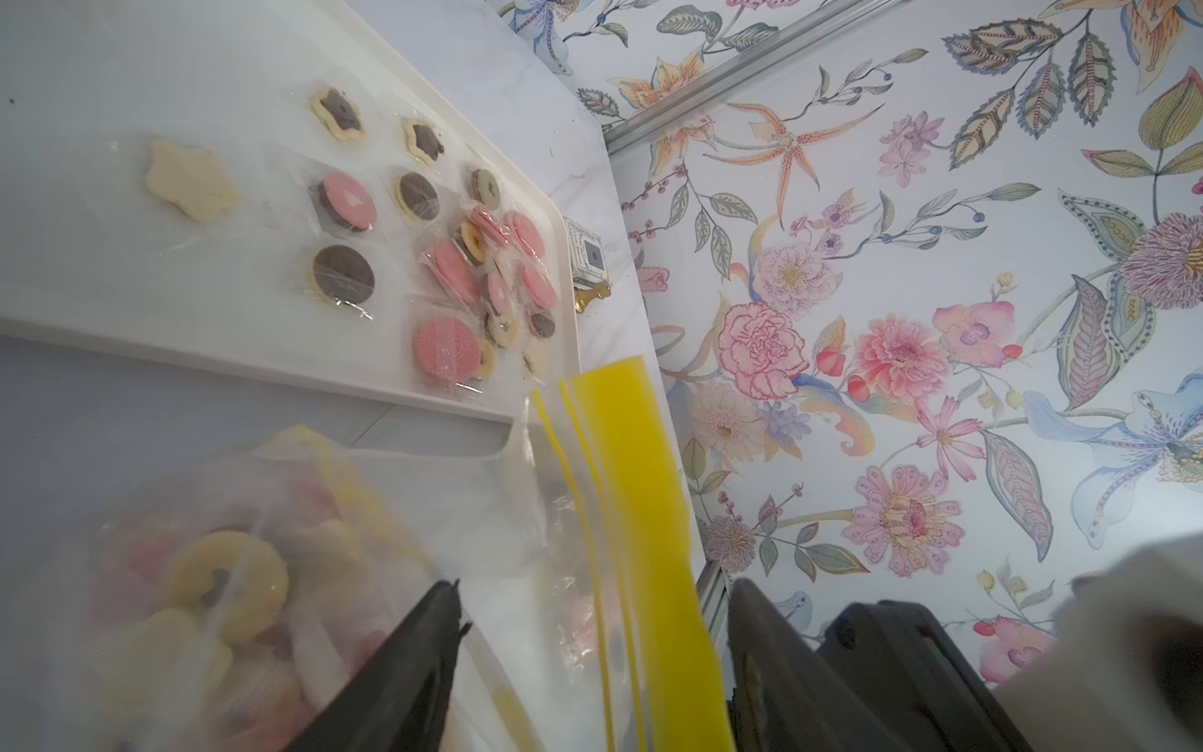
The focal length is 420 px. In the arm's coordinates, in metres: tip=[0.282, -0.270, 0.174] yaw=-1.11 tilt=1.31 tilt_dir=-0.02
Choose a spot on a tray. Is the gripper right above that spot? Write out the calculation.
Tray: at (99, 274)
Going straight down, the gripper lands at: (246, 622)
Gap right in the image: about -0.086 m
Gap up in the image: about 0.099 m
Image right, in the arm's axes = (cos(yaw), sin(yaw)) = (cos(-1.11), sin(-1.11)) = (0.445, -0.896)
Image up, in the arm's axes = (-sin(yaw), cos(yaw)) = (0.896, 0.445)
Move = gap right * image right + gap up * image up = -0.086 * (0.445, -0.896) + 0.099 * (0.896, 0.445) = (0.050, 0.121) m
New position = tip + move = (0.282, -0.270) + (0.050, 0.121) = (0.332, -0.149) m
Length of the move = sqrt(0.050^2 + 0.121^2) = 0.131 m
Lined up (within 0.02 m)? 0.131 >= 0.02, so no
